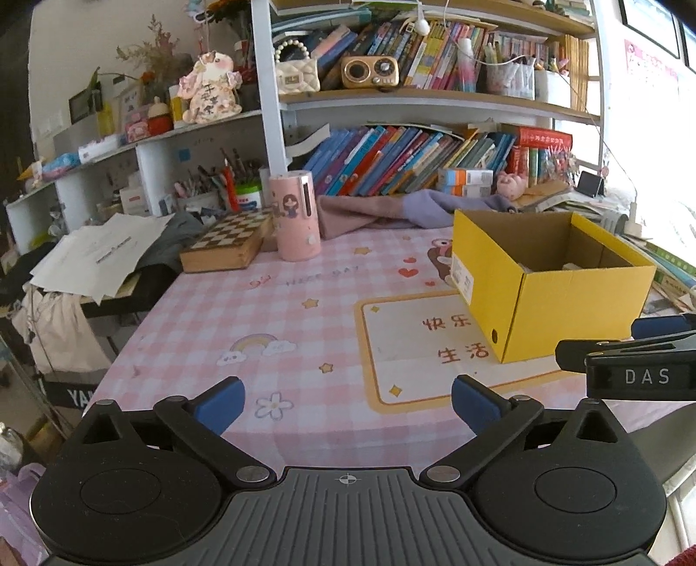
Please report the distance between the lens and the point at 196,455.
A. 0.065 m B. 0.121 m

A.

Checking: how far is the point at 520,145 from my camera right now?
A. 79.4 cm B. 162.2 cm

A.

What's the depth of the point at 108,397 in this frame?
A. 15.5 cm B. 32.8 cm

B.

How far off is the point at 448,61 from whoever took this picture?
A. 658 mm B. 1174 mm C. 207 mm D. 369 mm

A.

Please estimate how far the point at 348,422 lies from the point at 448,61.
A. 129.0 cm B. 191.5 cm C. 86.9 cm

C.

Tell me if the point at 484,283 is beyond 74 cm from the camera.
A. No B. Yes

A.

